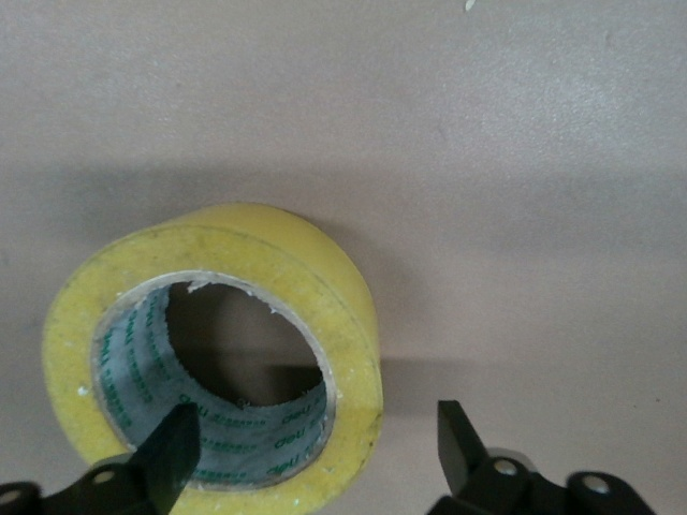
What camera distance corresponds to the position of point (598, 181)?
0.483ft

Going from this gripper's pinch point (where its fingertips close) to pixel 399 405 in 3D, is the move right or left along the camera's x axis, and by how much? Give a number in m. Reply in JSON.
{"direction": "right", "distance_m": 0.033}

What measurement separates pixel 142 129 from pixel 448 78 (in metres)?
0.111

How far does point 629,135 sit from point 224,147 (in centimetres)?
14.3

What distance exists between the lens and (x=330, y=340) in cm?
12.1

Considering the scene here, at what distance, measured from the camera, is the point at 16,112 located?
152mm

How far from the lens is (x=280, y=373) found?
0.177 metres

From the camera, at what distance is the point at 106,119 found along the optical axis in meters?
0.151

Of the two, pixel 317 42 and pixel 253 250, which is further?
pixel 317 42

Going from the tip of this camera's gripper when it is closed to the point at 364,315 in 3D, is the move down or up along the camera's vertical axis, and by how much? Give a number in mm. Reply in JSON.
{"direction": "up", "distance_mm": 42}

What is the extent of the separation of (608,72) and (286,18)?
4.33 inches

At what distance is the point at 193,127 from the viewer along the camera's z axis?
0.150 m

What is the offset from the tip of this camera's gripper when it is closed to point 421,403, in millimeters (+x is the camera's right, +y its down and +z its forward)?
(42, 1, 10)

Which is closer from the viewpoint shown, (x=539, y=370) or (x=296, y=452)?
(x=296, y=452)

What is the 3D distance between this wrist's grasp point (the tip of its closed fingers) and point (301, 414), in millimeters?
8

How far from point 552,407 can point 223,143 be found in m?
0.167

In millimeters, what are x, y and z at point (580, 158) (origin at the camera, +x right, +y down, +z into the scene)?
(83, -36, 146)

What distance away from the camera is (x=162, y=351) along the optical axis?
16.7cm

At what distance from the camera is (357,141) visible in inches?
5.83

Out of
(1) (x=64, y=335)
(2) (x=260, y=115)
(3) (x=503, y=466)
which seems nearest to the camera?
(3) (x=503, y=466)

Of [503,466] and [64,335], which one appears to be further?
[64,335]

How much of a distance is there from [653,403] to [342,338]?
14.0cm

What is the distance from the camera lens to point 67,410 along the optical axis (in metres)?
0.134

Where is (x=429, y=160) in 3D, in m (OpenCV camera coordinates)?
(0.030, -0.035, 0.149)

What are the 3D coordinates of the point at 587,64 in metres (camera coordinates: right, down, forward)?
(0.081, -0.065, 0.138)

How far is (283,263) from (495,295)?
88 millimetres

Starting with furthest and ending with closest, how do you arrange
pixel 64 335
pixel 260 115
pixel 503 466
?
pixel 260 115
pixel 64 335
pixel 503 466
